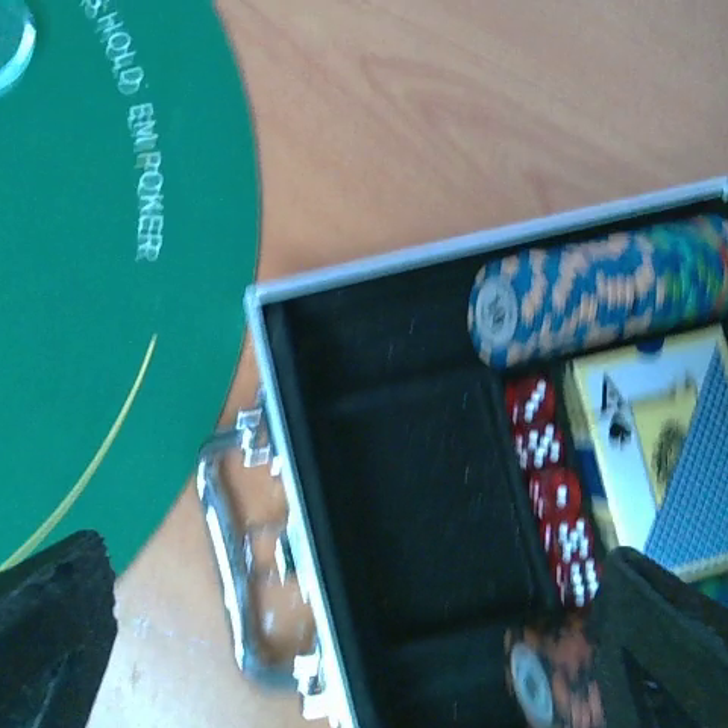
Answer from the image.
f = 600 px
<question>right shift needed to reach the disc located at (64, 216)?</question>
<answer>no</answer>
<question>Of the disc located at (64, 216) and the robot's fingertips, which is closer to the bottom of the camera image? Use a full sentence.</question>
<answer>The robot's fingertips are closer to the bottom edge than the disc located at (64, 216).</answer>
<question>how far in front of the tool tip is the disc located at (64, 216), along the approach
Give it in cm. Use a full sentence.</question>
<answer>The disc located at (64, 216) lies ahead of the gripper tips, along the gripper axis, by 19.1 centimetres.</answer>
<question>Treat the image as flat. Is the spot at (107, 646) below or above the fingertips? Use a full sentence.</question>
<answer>The spot at (107, 646) appears below the fingertips in the image.</answer>
